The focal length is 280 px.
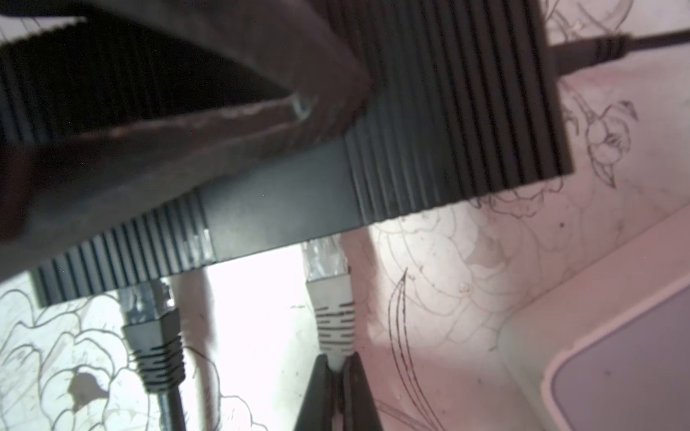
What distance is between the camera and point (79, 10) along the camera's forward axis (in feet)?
0.228

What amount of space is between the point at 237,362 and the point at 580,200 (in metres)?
0.127

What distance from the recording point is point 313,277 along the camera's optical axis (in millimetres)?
89

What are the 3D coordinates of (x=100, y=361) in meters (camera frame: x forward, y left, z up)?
(0.101, 0.092, -0.051)

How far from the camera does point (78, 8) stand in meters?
0.069

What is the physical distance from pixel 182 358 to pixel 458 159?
3.98 inches

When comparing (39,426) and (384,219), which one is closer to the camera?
(384,219)

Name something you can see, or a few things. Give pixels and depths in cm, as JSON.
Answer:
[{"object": "grey plug", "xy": [330, 300], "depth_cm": 8.8}, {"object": "black boot", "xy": [152, 325], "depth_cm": 8.1}]

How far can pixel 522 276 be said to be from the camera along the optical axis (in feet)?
0.311

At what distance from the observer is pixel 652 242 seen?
0.087 m

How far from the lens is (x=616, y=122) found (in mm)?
91

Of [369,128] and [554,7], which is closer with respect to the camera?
[369,128]

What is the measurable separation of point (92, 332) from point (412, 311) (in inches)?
4.61

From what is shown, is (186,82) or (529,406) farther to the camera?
(529,406)

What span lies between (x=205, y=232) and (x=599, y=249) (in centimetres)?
12.0

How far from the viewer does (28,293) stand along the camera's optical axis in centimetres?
10.0

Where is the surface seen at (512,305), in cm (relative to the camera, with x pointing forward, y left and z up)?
(9.6, -5.6, -2.8)

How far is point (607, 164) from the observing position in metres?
0.092
